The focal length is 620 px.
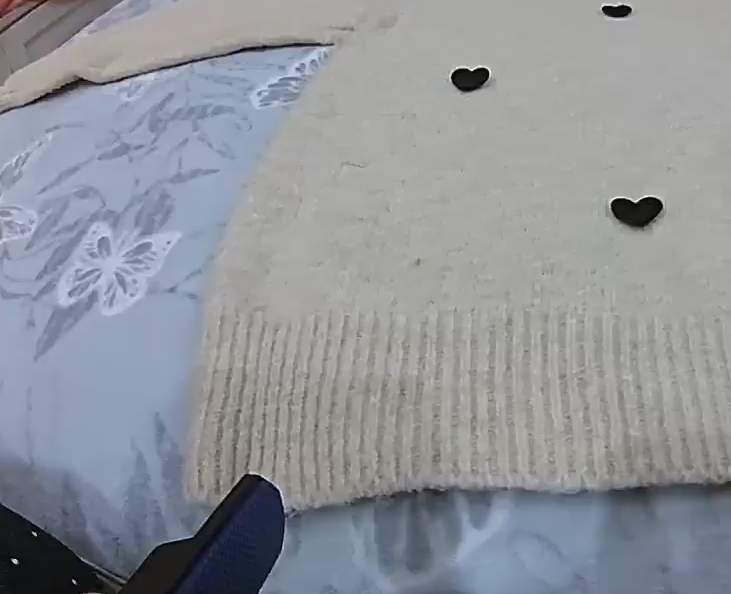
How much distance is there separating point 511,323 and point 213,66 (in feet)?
1.093

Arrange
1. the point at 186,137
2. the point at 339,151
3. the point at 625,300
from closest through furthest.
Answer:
the point at 625,300 < the point at 339,151 < the point at 186,137

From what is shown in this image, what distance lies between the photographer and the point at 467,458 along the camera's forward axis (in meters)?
0.165

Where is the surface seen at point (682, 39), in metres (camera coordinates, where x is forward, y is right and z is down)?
(0.310, 0.182, -0.158)

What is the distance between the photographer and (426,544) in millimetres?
165

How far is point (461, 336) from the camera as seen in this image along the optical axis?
0.195m

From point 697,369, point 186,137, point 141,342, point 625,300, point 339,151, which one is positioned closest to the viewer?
point 697,369

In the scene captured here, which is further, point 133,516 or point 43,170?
point 43,170

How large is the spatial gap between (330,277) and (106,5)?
172.3 centimetres

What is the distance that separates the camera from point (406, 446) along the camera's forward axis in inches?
6.78

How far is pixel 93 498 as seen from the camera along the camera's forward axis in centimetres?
20.6

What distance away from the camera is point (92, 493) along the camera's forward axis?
8.17 inches

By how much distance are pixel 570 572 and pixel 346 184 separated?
17.9 centimetres

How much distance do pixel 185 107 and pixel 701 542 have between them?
376 millimetres

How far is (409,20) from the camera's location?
1.240ft

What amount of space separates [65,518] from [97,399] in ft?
0.162

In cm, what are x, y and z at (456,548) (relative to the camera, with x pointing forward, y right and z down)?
(16.2, 2.3, 7.1)

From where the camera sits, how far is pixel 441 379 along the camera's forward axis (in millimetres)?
185

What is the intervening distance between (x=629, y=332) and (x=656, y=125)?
0.417ft

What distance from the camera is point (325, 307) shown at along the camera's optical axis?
0.216 metres

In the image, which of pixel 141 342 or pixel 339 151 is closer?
pixel 141 342

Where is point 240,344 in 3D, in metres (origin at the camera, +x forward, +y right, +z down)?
(0.212, -0.044, 0.016)

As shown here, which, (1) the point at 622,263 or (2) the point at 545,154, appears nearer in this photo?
(1) the point at 622,263
